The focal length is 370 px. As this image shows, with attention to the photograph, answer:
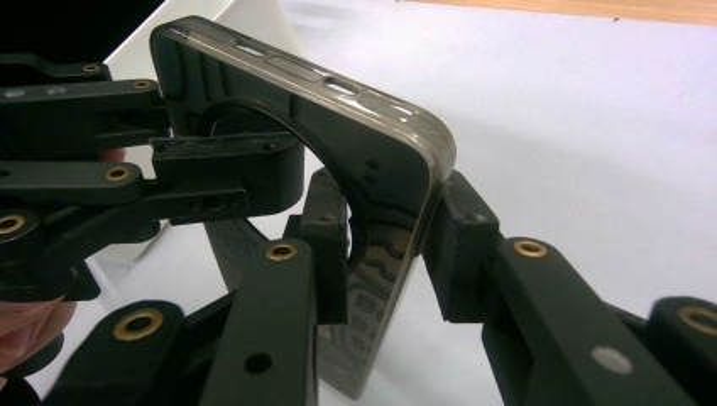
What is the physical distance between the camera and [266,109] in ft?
0.304

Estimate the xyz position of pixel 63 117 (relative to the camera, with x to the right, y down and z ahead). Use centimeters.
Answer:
(-8.3, -2.4, 10.3)

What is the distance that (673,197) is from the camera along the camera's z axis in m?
0.200

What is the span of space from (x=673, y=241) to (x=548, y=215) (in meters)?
0.059

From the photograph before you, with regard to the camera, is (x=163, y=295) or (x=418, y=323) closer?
(x=418, y=323)

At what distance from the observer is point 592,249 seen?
0.661 ft

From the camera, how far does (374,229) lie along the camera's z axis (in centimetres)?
9.6

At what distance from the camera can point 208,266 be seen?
0.292m

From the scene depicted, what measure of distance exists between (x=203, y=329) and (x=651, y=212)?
0.232 metres

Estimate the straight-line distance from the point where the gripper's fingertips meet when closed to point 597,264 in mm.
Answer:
150

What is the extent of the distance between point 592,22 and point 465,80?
4.02 inches

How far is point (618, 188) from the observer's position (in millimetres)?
213

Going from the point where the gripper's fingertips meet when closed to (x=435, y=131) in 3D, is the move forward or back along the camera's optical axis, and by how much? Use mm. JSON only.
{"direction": "back", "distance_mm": 28}

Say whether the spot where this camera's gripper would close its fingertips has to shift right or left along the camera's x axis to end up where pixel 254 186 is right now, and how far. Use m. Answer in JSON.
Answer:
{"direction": "left", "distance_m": 0.034}

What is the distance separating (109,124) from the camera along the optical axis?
0.368ft

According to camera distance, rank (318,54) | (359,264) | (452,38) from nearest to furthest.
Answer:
(359,264) → (452,38) → (318,54)

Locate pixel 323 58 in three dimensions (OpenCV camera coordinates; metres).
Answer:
(-0.035, -0.149, 0.380)

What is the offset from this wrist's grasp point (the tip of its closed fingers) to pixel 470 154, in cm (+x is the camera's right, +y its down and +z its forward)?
(7.1, -4.0, 14.7)

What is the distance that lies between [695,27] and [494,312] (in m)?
0.294

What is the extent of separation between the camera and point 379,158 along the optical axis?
0.085m

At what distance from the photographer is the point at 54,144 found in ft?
0.372

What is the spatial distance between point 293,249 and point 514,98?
24.9 centimetres

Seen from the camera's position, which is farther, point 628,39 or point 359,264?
point 628,39

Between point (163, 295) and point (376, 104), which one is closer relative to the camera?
point (376, 104)

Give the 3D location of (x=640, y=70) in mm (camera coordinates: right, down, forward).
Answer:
(189, -89, 244)

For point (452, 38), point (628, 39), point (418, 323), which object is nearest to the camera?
point (418, 323)

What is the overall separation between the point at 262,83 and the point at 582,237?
0.196 m
